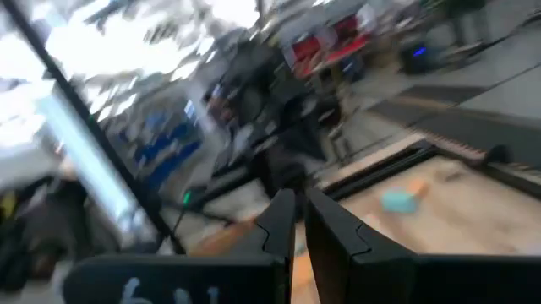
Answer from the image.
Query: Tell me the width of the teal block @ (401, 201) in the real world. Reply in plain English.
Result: Measured across, the teal block @ (401, 201) comes to 7.0 cm.
